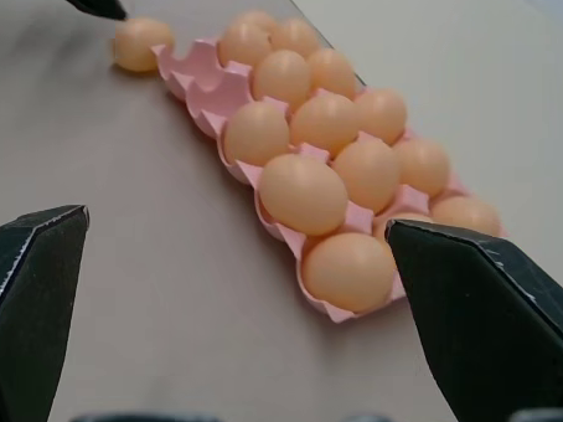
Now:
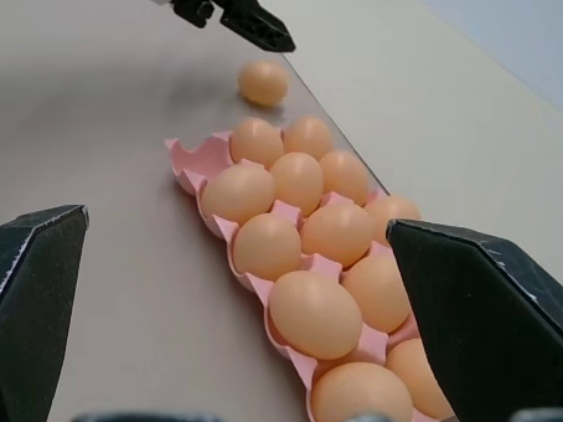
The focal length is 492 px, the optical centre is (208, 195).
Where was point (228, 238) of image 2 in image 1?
[219, 133]
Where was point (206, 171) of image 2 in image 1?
[195, 73]
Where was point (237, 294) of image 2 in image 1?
[229, 185]
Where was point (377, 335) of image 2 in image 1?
[363, 212]
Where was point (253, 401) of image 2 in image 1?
[247, 277]
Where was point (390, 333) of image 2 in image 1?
[375, 212]
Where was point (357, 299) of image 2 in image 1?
[344, 179]
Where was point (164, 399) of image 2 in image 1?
[163, 276]
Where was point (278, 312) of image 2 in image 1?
[268, 192]
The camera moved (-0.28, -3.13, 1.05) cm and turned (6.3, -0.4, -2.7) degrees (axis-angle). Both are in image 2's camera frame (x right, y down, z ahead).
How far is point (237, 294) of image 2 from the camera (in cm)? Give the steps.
Same point in image 1: (229, 185)
Lens distortion: small
With the camera's turn undone = (229, 185) rotated by (-6.3, 0.4, 2.7) degrees = (232, 240)
Shift in y = 240 - 294 = -54 px
Pixels from centre = 240 - 195 = 45 px
Depth = (focal length × move down - pixels from centre × move ahead) / shift = (492 × (-3.13) - 45 × 1.05) / (-54) = (-1539.96 - 47.25) / (-54) = -1587.21 / (-54) = 29.4 cm
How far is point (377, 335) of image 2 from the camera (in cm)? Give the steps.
Same point in image 1: (363, 212)
Lens distortion: small
With the camera's turn undone = (363, 212) rotated by (-6.3, 0.4, 2.7) degrees = (366, 274)
Shift in y = 274 - 335 = -61 px
Pixels from centre = 274 - 195 = 79 px
Depth = (focal length × move down - pixels from centre × move ahead) / shift = (492 × (-3.13) - 79 × 1.05) / (-61) = (-1539.96 - 82.95) / (-61) = -1622.91 / (-61) = 26.6 cm
